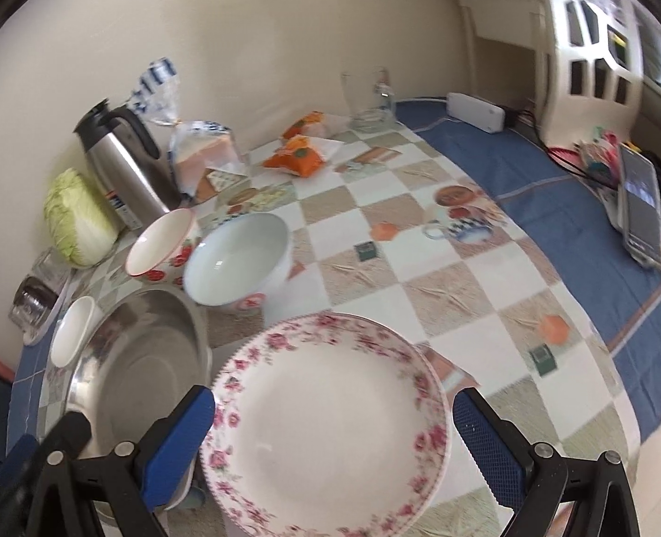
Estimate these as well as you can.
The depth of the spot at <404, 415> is 0.173 metres.
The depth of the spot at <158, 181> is 0.449 metres.
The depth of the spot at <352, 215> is 0.331 metres.
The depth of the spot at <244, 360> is 0.216 metres.
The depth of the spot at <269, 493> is 0.156 metres.
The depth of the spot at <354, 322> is 0.210 metres.
